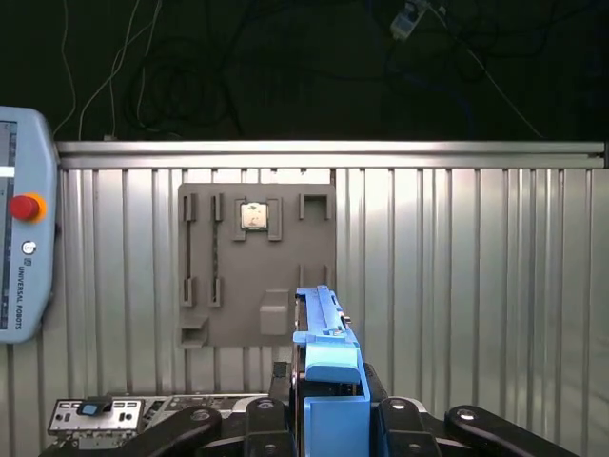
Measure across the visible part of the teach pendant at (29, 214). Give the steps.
True size ≈ 28.8 cm
Endpoints: (29, 109), (29, 338)
Size in the image = 338 - 109 = 229 px
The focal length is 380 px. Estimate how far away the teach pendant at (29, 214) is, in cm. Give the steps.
Depth = focal length × true size / size in the image = 380 × 28.8 / 229 = 47.8 cm
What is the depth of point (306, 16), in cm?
132.8
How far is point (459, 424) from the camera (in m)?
0.10
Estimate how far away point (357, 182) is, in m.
0.51
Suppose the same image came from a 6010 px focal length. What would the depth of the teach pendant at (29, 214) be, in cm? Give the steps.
Depth = focal length × true size / size in the image = 6010 × 28.8 / 229 = 755.8 cm
